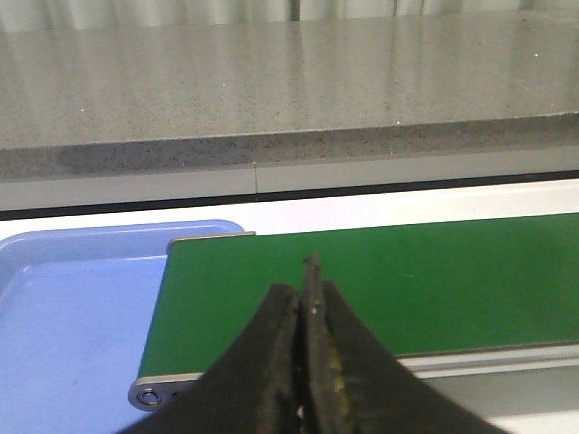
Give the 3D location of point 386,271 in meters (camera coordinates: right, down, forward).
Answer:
(0.078, 0.044, 0.396)

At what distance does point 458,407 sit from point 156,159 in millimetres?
552

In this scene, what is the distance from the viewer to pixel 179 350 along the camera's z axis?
13.32 inches

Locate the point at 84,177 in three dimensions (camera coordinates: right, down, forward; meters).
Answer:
(-0.242, -0.047, 0.592)

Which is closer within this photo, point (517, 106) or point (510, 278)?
point (510, 278)

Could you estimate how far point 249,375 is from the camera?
0.254 feet

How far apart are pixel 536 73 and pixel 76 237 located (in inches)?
25.66

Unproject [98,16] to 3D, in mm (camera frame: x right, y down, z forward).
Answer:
(-417, -438, 1080)

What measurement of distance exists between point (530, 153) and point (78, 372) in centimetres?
55.7

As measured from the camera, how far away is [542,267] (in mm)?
389

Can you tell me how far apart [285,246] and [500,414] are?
0.683ft

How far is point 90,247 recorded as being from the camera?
52.3 centimetres

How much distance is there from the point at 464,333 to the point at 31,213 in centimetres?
52.1

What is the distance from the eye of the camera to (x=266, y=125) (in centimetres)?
59.6

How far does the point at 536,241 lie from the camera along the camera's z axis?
41.9 centimetres

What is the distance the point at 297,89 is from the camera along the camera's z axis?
0.72 meters

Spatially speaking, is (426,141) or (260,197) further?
(260,197)

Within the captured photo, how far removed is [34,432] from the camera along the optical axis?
36.3 centimetres

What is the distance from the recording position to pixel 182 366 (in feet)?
1.07

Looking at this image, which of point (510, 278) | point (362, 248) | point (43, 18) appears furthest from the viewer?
point (43, 18)

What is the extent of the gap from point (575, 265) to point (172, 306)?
31.5 cm

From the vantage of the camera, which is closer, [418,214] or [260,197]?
[418,214]

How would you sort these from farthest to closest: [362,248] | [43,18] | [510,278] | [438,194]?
[43,18] → [438,194] → [362,248] → [510,278]
